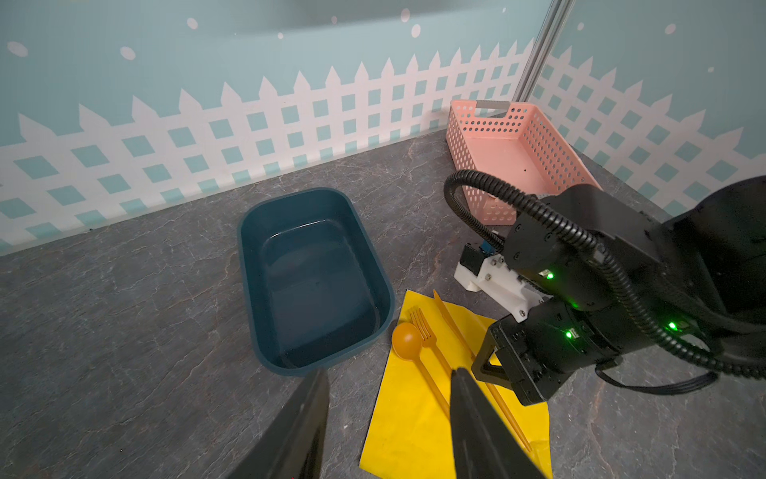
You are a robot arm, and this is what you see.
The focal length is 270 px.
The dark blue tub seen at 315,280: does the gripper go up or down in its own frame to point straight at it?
down
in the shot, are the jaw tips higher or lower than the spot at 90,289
lower
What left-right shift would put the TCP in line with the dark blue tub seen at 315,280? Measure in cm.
left 10.5 centimetres
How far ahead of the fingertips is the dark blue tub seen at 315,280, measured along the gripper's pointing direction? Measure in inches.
10.5 inches
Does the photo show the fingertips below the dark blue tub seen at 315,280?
yes
